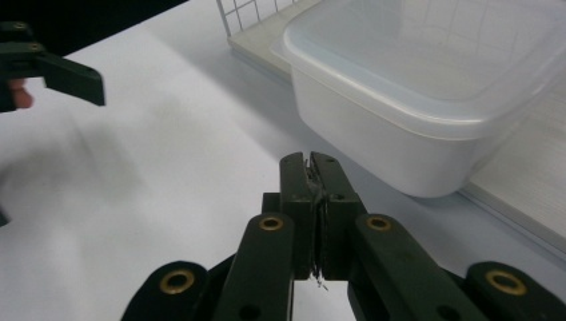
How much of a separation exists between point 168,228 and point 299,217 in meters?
0.144

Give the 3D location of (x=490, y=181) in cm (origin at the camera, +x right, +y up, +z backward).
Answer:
(11.3, -1.1, -15.6)

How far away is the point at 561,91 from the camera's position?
0.186 metres

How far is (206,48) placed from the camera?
1.062 feet

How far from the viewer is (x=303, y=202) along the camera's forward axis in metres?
0.074

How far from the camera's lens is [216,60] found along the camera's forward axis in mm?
306

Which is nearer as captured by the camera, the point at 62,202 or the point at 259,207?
the point at 259,207

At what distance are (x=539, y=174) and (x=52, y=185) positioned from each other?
329 millimetres

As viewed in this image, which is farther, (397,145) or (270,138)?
(270,138)

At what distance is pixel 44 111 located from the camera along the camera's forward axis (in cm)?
29.2

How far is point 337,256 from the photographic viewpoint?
0.076 m

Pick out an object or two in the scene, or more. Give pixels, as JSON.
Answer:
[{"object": "container", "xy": [427, 86]}]

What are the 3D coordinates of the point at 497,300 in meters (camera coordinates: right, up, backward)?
(0.038, -0.024, -0.051)

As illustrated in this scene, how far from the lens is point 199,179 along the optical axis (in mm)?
212

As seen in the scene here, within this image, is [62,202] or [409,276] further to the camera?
[62,202]

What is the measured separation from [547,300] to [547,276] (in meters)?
0.125

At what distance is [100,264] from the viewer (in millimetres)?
182

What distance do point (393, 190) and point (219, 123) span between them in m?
0.147
